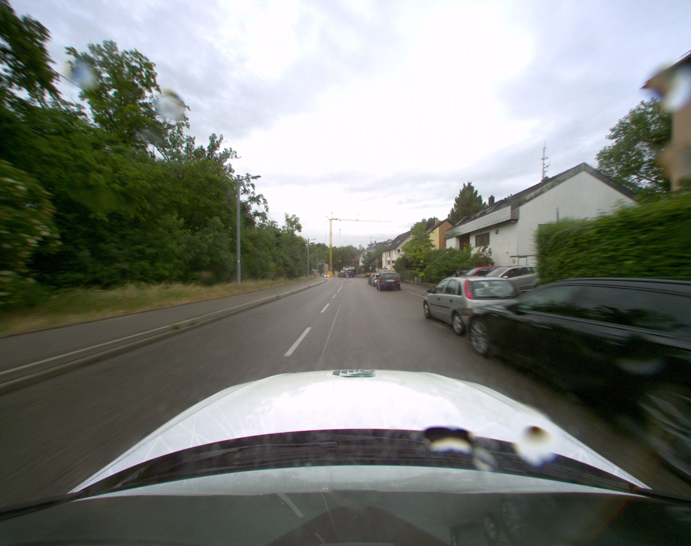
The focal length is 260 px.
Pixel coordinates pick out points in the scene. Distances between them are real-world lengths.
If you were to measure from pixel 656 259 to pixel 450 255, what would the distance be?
57.9 ft

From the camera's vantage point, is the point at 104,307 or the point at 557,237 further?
the point at 104,307

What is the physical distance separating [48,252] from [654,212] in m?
18.3

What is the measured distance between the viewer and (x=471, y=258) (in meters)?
24.2

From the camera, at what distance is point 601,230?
7440 mm

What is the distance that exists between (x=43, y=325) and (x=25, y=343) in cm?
238

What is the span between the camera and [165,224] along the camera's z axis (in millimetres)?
15689

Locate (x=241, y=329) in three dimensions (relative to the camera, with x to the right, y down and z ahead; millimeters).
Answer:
(-3107, 1648, 7393)

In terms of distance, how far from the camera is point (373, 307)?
11.7m

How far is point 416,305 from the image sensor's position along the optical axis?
12169 millimetres

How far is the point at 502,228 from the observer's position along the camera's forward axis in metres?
22.0

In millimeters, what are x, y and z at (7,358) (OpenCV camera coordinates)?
(-6000, 1497, 4522)

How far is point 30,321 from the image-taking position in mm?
7356

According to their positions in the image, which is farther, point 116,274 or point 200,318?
point 116,274

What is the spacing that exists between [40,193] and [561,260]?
53.7 ft

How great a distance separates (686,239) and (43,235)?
15.7 m

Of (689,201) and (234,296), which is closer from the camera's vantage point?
(689,201)

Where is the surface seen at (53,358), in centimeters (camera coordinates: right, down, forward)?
(-523, 152, 455)

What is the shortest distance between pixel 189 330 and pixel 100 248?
33.6 feet

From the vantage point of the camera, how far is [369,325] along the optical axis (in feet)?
25.1

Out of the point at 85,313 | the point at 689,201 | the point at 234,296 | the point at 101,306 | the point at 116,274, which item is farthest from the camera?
the point at 234,296

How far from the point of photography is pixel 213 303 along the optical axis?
12.6 meters

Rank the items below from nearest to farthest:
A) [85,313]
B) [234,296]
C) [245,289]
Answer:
[85,313] < [234,296] < [245,289]
